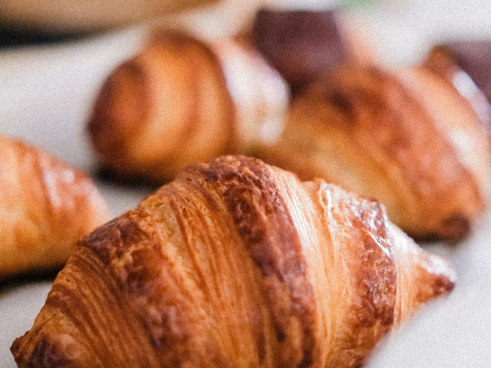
Question: From where the camera sits, does the chocolate-glazed pastry near (303, 43) lie nearer than the golden croissant near (226, 291)? Yes or no?
Answer: no

Question: Distance of the spot at pixel (156, 246) from the lens?
Answer: approx. 17.1 inches

Question: I'd like the distance from the camera to the spot at pixel (337, 287).
Answer: approx. 17.2 inches

Question: the depth at the spot at pixel (166, 357)?
Answer: approx. 16.8 inches

Question: I'm wondering how far the chocolate-glazed pastry near (303, 43) is from the golden croissant near (226, 291).
Answer: approx. 9.9 inches

